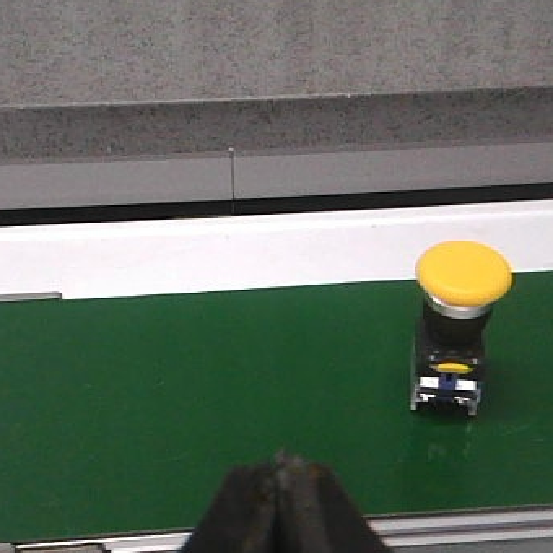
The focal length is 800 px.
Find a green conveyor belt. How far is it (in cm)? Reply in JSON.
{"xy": [39, 418], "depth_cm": 36.8}
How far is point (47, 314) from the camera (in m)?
0.42
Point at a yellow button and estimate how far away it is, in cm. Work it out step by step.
Position in the image: (467, 274)
Opposite edges: (417, 274), (511, 274)
Apparent span = 511 - 417 = 94 px
Physical span: about 3.7 cm
Depth = focal length * physical span / apparent span = 800 * 3.7 / 94 = 31.5 cm
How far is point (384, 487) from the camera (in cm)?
33.6
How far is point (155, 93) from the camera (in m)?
0.54
